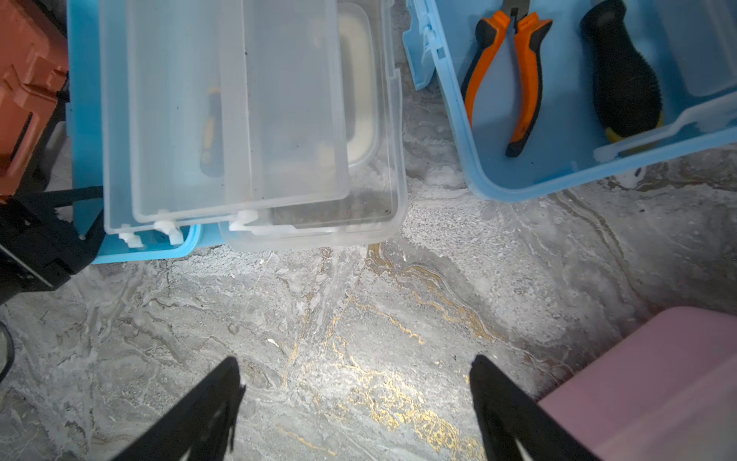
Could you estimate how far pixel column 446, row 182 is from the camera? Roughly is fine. 22 centimetres.
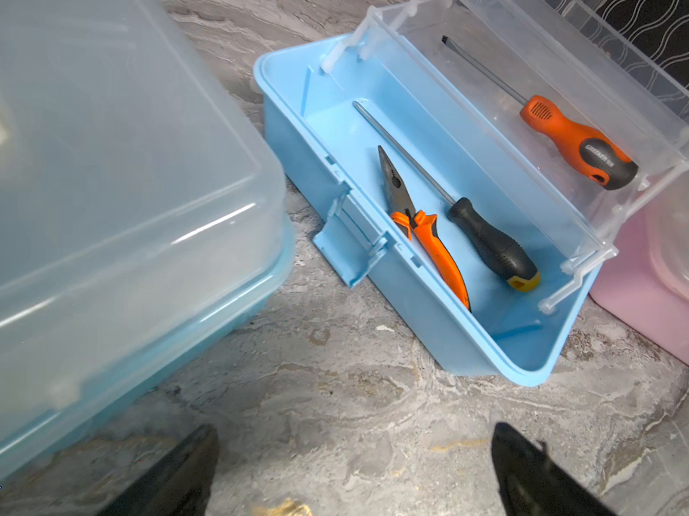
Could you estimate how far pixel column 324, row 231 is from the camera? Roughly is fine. 22 centimetres.
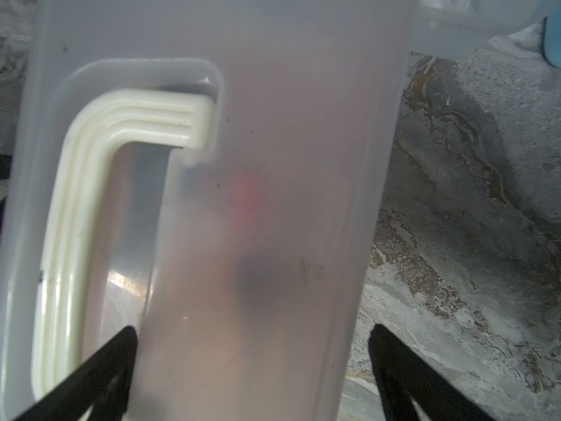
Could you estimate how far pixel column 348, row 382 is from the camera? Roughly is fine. 22 centimetres.
